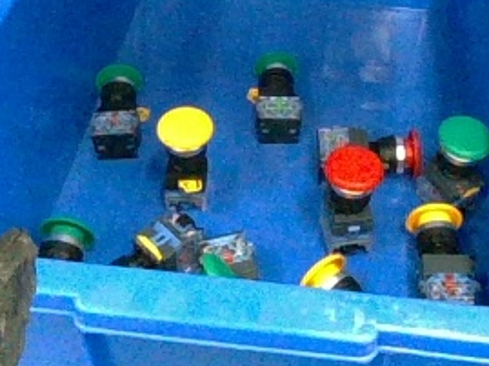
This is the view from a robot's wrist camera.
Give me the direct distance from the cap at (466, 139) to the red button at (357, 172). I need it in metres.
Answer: around 0.085 m
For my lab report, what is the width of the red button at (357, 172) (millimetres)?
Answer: around 40 mm
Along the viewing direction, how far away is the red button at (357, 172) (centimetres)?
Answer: around 49.3 cm
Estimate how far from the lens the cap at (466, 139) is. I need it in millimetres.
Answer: around 514 mm
